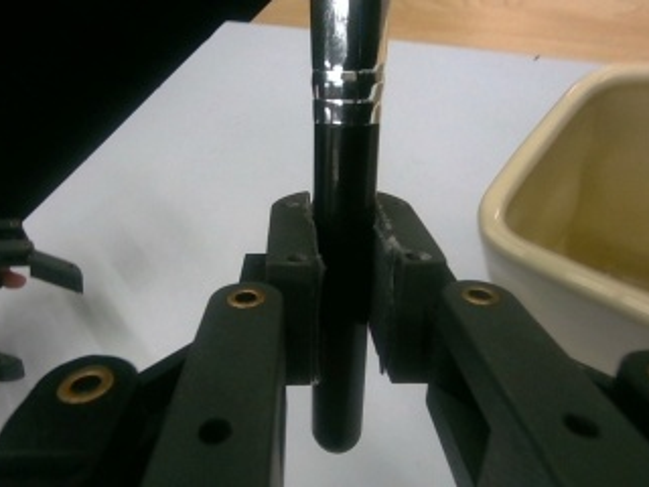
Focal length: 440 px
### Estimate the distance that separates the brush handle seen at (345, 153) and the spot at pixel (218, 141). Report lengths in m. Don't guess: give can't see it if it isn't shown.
0.353

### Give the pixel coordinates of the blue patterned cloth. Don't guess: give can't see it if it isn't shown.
can't see it

